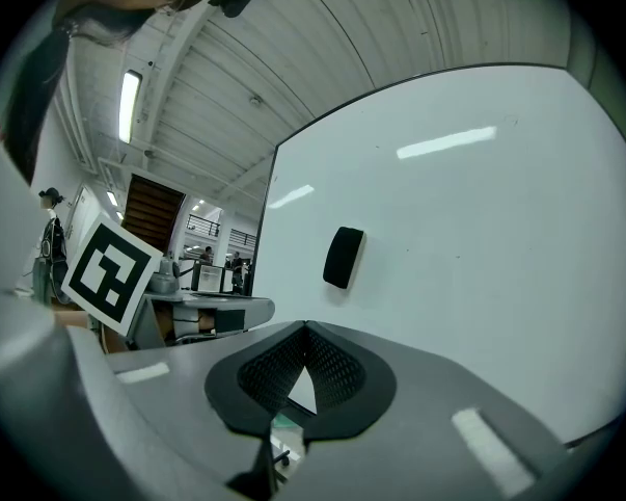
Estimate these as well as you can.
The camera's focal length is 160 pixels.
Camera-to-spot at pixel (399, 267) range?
23.3 cm.
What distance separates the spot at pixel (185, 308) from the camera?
10.0 cm.
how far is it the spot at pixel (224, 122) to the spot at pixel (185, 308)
216.4 cm.
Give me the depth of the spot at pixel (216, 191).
281.3 cm.
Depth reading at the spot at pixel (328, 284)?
30.5 cm.
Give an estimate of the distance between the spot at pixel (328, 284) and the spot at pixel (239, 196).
320.2 cm.
